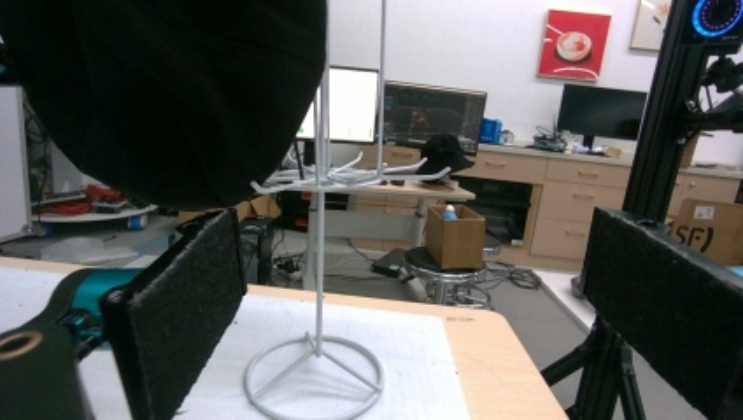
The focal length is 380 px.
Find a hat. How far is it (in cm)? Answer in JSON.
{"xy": [442, 153], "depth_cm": 168.9}
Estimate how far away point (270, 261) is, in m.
2.071
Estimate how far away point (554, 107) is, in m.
3.187
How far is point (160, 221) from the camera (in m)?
2.969
